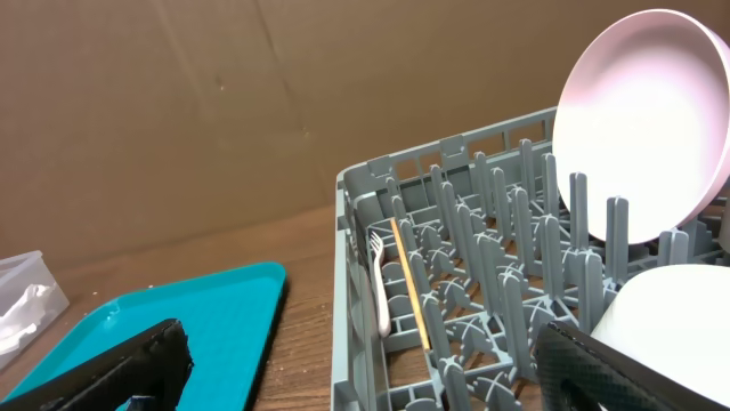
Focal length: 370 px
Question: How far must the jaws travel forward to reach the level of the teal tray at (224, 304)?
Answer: 295 millimetres ahead.

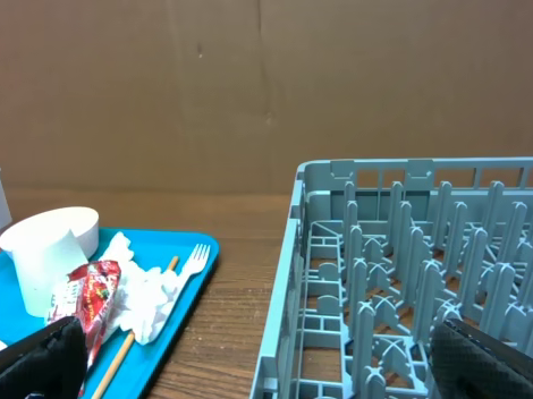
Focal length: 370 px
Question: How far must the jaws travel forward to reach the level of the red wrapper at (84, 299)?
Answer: 206 millimetres ahead.

